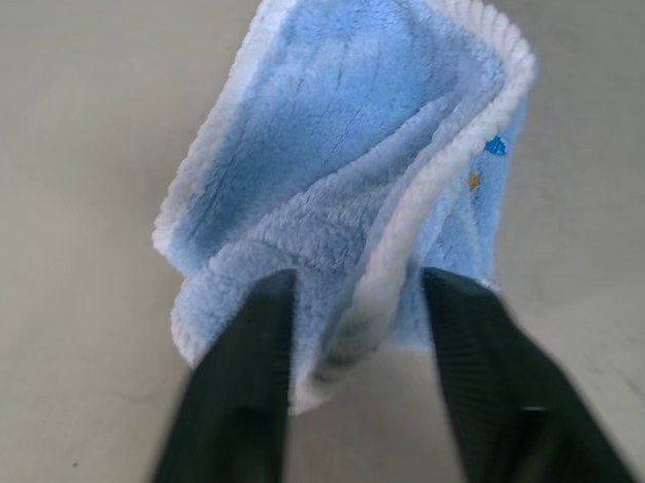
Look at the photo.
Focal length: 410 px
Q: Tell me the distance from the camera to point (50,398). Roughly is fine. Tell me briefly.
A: About 16 centimetres from the camera.
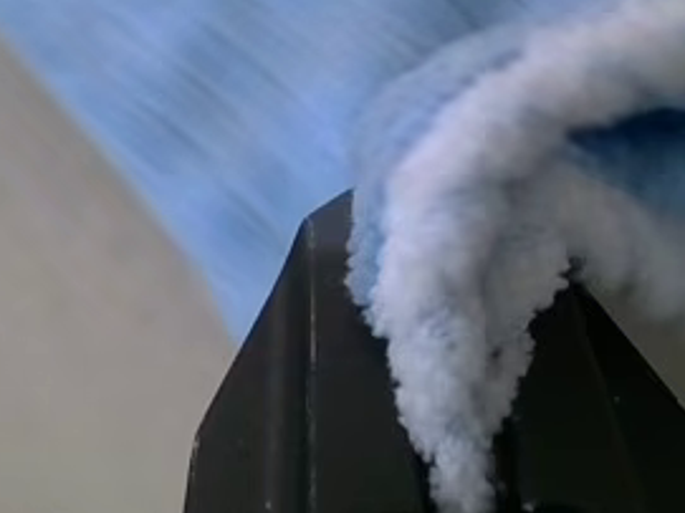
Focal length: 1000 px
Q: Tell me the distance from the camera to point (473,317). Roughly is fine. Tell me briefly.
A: About 6 centimetres from the camera.
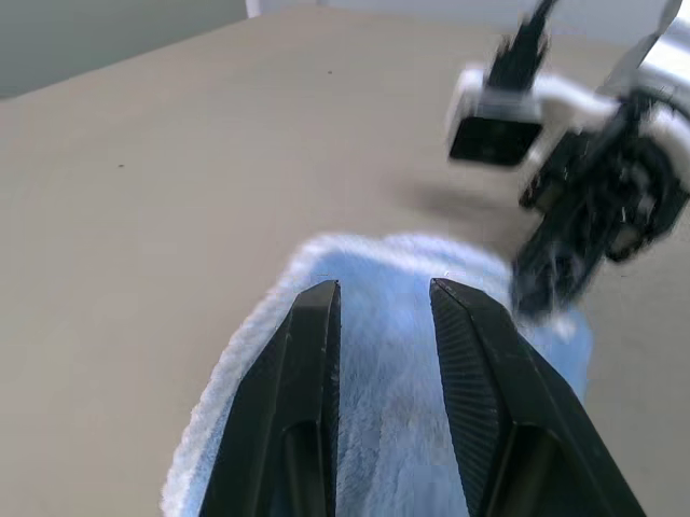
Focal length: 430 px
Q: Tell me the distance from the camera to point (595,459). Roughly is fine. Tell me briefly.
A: About 6 centimetres from the camera.
